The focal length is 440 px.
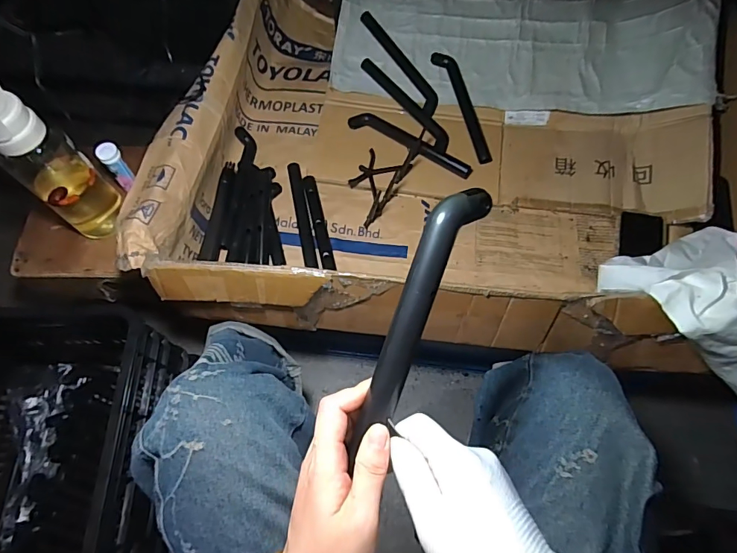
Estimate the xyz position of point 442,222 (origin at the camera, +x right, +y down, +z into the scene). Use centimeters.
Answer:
(4.9, -3.6, 29.5)

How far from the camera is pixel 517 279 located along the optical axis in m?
0.736

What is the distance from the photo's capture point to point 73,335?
34.57 inches

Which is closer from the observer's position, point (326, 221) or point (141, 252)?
point (141, 252)

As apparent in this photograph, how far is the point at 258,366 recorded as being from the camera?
1.741 feet

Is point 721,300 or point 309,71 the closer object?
point 721,300

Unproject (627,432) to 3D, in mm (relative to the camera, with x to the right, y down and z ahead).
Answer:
(259, 157, 443)

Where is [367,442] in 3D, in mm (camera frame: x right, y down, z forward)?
(-1, 113, 300)

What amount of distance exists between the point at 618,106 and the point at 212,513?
87.2 centimetres

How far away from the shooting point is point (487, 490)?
27.0cm

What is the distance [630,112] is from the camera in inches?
30.57

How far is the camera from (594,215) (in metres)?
0.777

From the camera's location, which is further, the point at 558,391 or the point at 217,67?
the point at 217,67

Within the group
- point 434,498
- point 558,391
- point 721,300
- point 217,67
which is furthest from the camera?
point 217,67

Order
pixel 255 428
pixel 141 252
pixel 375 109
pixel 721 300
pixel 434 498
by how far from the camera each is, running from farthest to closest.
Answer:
1. pixel 375 109
2. pixel 141 252
3. pixel 721 300
4. pixel 255 428
5. pixel 434 498

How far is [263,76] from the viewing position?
892mm

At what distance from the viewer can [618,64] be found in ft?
2.617

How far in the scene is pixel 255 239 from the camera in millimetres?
726

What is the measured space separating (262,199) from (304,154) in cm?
14.7

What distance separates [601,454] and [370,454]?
27.7 cm

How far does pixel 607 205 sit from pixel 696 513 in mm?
554

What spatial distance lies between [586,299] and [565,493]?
0.859 feet

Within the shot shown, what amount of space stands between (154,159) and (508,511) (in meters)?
0.669
